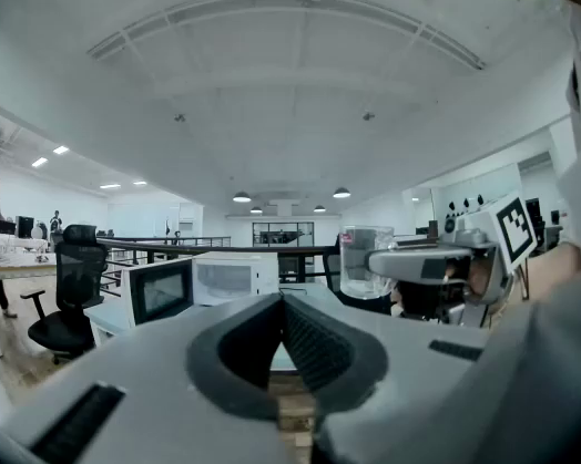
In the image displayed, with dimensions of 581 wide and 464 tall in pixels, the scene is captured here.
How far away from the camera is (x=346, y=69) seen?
6.148 ft

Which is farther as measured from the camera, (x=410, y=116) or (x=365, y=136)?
(x=365, y=136)

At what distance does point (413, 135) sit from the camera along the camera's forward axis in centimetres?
296.2

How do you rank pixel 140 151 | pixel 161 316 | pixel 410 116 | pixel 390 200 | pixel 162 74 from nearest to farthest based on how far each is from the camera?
1. pixel 161 316
2. pixel 162 74
3. pixel 140 151
4. pixel 410 116
5. pixel 390 200

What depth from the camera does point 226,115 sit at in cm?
278.2

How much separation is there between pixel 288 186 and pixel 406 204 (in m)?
4.198

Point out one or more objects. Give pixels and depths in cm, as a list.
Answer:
- microwave (224, 277): 80.3 cm

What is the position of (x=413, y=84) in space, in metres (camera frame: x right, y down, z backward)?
(2.269, -2.572, -1.931)

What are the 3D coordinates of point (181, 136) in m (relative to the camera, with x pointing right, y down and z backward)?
(-2.524, -2.139, -3.027)

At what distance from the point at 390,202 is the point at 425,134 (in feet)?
8.449

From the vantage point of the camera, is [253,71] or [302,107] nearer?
[253,71]

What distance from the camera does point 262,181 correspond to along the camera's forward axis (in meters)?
5.924

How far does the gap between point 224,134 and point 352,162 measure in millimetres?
3720

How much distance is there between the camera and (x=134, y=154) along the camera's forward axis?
6.674 feet

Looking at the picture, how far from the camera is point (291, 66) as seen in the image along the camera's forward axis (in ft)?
6.111

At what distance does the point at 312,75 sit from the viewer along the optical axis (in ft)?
6.680

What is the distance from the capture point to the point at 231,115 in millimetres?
2792

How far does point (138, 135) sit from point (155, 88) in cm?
88.2
